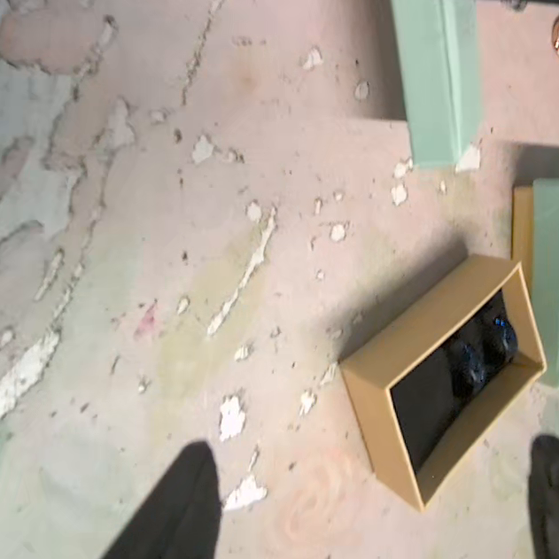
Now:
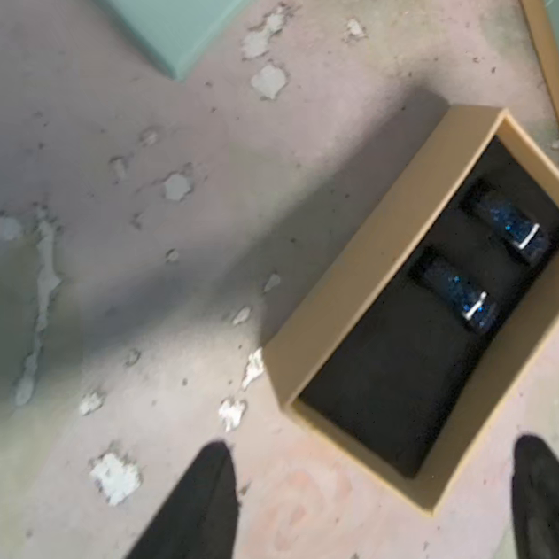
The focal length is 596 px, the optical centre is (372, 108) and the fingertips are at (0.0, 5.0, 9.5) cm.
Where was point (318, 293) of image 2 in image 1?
[383, 337]
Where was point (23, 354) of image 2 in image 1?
[225, 299]
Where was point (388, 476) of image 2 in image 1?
[404, 471]
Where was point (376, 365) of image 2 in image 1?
[413, 392]
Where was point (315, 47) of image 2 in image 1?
[423, 186]
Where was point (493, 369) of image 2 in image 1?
[464, 429]
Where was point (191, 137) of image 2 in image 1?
[355, 206]
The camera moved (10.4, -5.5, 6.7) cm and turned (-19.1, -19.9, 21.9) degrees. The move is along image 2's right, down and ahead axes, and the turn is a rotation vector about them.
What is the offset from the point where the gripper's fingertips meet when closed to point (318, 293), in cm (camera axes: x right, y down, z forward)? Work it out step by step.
In image 1: (383, 337)
Lens distortion: small
Without the rotation = (383, 337) rotated by (19.1, 19.9, -21.9) degrees = (640, 80)
Parallax in x = 640 - 318 = 322 px
Pixels from centre = 640 - 372 = 268 px
Depth = (focal length · move right - pixels from centre · move ahead) / parallax = (596 · 10.4 - 268 · 6.7) / 322 = (6198.4 - 1795.6) / 322 = 4402.8 / 322 = 13.7 cm
Right of the camera ≈ -1.2 cm
Down from the camera ≈ 4.0 cm
Offset = (right, down, depth) - fingertips = (-1.2, 4.0, 13.7) - (0.0, 5.0, 9.5) = (-1.2, -1.0, 4.2) cm
Is that point where the fingertips would close? no
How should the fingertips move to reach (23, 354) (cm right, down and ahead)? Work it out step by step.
In image 1: (225, 299)
Lens distortion: small
Without the rotation = (225, 299) rotated by (19.1, 19.9, -21.9) degrees = (474, 96)
Parallax in x = 474 - 23 = 451 px
Pixels from centre = 474 - 372 = 102 px
Depth = (focal length · move right - pixels from centre · move ahead) / parallax = (596 · 10.4 - 102 · 6.7) / 451 = (6198.4 - 683.4) / 451 = 5515 / 451 = 12.2 cm
Right of the camera ≈ -7.1 cm
Down from the camera ≈ 4.7 cm
Offset = (right, down, depth) - fingertips = (-7.1, 4.7, 12.2) - (0.0, 5.0, 9.5) = (-7.1, -0.3, 2.7) cm
Is that point where the fingertips would close? no
